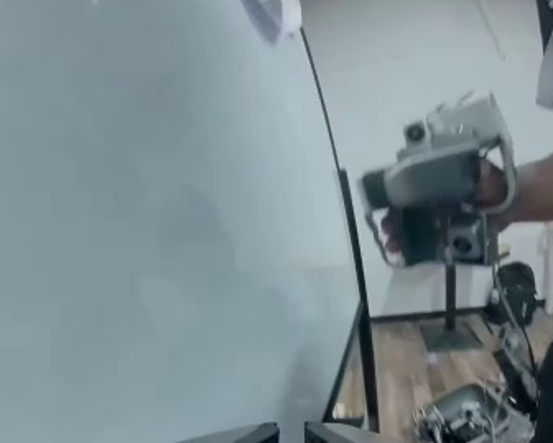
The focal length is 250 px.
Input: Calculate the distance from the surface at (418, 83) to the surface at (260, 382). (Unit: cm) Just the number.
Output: 222.7
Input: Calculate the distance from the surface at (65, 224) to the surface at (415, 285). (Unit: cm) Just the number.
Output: 198.4
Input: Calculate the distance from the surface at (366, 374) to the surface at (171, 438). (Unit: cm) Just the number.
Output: 69.8
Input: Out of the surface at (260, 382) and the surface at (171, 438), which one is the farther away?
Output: surface at (260, 382)
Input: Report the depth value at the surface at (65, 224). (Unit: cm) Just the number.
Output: 8.0
